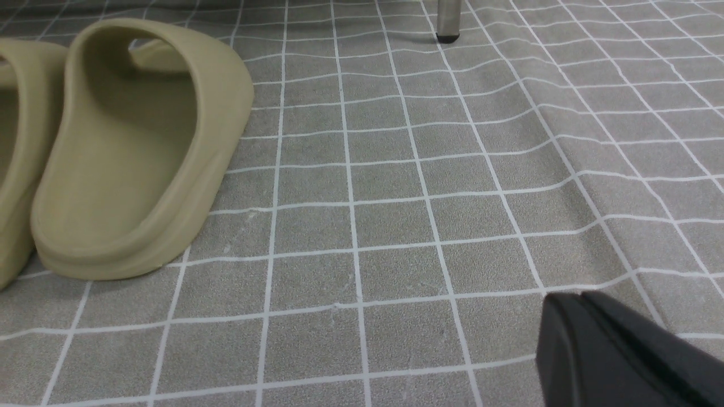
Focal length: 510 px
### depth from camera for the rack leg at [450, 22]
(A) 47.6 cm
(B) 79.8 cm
A

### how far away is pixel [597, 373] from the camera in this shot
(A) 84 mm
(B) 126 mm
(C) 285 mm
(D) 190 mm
A

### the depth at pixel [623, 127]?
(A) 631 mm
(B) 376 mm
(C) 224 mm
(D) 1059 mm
B

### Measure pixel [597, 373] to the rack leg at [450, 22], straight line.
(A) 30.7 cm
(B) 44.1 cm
B

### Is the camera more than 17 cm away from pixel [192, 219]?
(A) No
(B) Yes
B

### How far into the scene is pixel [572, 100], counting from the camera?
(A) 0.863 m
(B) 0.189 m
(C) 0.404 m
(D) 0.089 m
C

